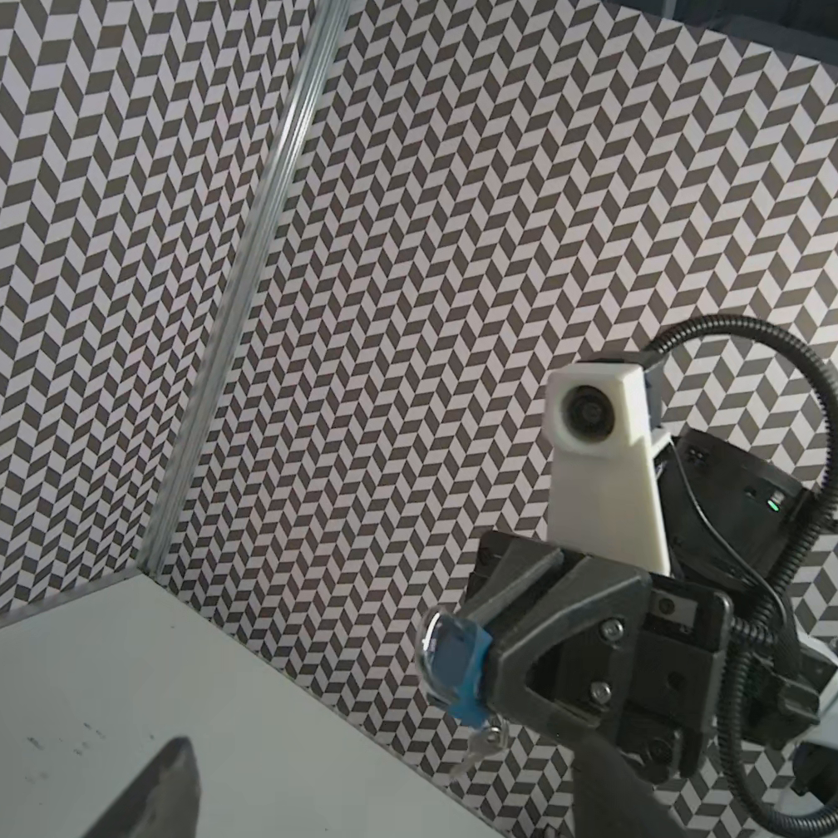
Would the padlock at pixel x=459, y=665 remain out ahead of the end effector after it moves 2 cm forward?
Yep.

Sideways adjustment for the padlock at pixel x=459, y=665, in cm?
2.3 to the right

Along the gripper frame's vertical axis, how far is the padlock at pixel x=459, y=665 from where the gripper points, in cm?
3.1 down

